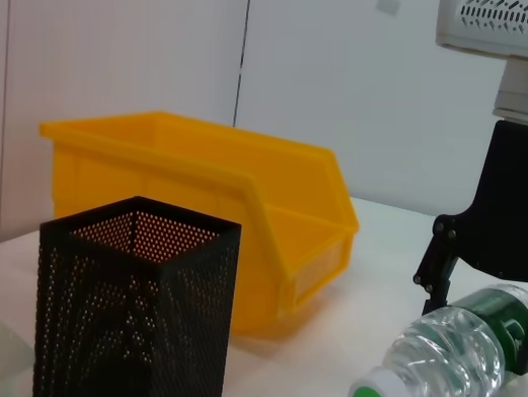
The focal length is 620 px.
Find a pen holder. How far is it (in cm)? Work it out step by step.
Pixel: (132, 306)
Endpoints: (36, 294), (233, 302)
Span in pixels = sqrt((233 - 36)**2 + (302 - 294)**2) = 197 px
Physical span ~ 9.7 cm
Depth = focal length * physical span / span in pixels = 620 * 9.7 / 197 = 30.5 cm
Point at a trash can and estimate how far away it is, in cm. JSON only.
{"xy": [203, 204], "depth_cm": 41.6}
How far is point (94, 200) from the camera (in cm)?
45.4
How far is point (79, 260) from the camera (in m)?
0.286
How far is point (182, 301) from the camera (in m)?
0.292
